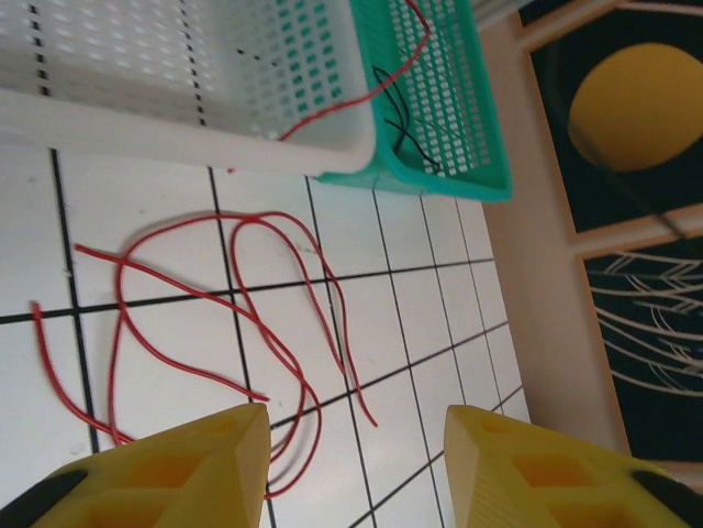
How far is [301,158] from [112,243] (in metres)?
0.123

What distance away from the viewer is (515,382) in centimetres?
65.4

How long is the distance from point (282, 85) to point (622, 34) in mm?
581

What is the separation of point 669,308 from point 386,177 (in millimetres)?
517

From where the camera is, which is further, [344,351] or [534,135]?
[534,135]

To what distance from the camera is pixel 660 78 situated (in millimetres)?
603

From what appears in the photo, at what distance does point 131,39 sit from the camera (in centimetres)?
28.5

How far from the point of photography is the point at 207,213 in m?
0.307

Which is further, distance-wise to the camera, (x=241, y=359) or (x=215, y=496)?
(x=241, y=359)

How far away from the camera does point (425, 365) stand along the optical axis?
1.562 ft

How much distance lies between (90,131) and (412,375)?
37.6 cm

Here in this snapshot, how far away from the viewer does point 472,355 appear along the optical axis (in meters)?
0.567

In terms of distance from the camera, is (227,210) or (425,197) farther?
(425,197)

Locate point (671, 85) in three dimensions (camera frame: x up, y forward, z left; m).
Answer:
(0.251, 0.596, -0.446)

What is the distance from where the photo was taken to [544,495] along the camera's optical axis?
0.058 m

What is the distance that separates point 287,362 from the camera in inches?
13.03

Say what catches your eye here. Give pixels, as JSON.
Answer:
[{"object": "red cable", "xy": [335, 330]}]

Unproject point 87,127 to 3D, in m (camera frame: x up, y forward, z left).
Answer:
(0.050, 0.154, 0.094)
